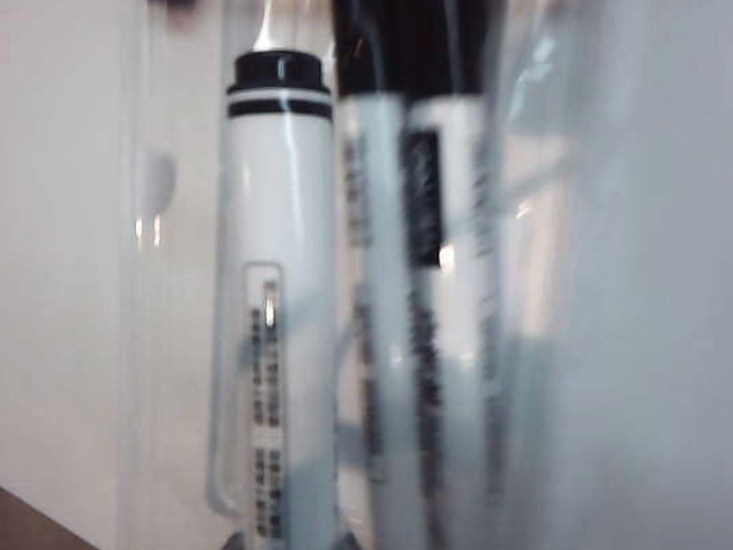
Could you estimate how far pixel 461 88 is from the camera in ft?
0.409

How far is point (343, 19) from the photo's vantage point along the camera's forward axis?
135 mm

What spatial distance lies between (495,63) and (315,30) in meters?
0.046

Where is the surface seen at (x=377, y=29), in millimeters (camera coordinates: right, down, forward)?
(2, -50, 131)

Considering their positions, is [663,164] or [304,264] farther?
[663,164]

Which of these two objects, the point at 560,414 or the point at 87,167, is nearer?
the point at 560,414

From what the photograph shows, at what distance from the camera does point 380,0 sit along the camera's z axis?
13.0 centimetres

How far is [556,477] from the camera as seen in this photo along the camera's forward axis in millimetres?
137

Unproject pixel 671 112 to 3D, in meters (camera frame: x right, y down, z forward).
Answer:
(0.059, -0.032, 0.125)

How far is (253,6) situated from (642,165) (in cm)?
10.2

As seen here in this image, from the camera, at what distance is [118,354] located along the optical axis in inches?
7.71

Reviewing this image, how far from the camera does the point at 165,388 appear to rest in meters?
0.188

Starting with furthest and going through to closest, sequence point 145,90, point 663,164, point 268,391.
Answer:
point 145,90, point 663,164, point 268,391

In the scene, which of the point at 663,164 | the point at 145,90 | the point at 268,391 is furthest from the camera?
the point at 145,90

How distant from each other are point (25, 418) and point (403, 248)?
0.545 feet

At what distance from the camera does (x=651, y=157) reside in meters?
0.127

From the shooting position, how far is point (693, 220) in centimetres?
12.5

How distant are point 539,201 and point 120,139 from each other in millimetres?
125

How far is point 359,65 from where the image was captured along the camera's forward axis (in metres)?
0.133

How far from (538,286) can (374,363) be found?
0.127ft

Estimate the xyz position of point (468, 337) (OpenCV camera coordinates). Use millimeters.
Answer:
(21, 13, 130)

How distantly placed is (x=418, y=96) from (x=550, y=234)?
0.040 m

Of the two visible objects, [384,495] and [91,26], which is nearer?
[384,495]
